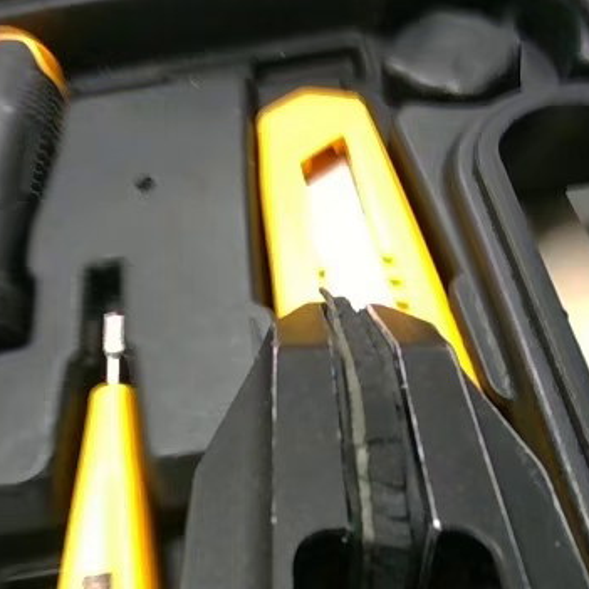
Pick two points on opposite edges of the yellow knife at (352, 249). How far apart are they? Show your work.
Physical size ≈ 2.9 cm
Opposite edges: (272, 281), (419, 223)
Apparent size = √((419 − 272)² + (281 − 223)²) = 158 px
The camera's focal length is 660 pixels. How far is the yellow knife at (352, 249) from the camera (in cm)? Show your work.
Depth = focal length × physical size ÷ apparent size = 660 × 2.9 ÷ 158 = 12.1 cm
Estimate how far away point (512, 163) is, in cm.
12.8
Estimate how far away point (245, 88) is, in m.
0.14
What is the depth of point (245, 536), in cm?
5.6
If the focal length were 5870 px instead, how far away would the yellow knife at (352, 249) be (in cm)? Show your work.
Depth = focal length × physical size ÷ apparent size = 5870 × 2.9 ÷ 158 = 107.7 cm
